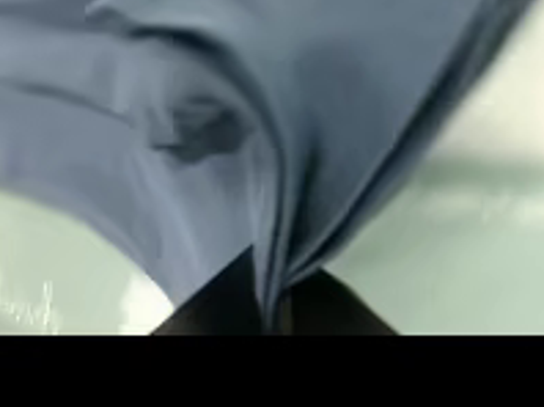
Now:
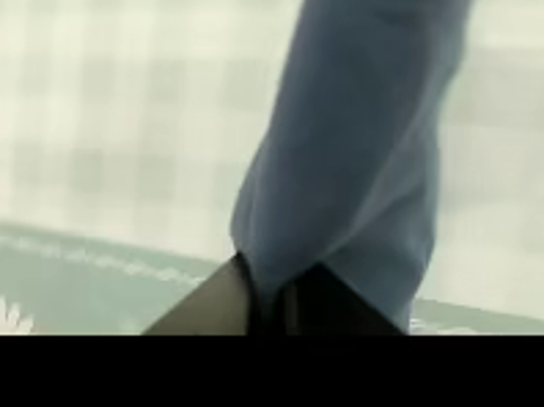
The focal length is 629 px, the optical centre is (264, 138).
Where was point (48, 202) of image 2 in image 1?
out of view
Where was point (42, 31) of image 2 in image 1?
out of view
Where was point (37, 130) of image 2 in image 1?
out of view
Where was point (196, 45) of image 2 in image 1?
out of view
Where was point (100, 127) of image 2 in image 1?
out of view
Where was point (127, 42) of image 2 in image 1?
out of view
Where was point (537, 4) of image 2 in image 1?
out of view
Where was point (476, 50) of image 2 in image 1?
out of view
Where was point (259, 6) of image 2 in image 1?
out of view
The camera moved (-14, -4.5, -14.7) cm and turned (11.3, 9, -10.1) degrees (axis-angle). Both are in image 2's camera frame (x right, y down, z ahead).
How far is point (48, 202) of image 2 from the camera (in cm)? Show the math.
In image 1: out of view, so can't triangulate
Depth ≈ 59.8 cm
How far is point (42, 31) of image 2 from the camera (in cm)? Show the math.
In image 1: out of view, so can't triangulate
Depth ≈ 59.4 cm
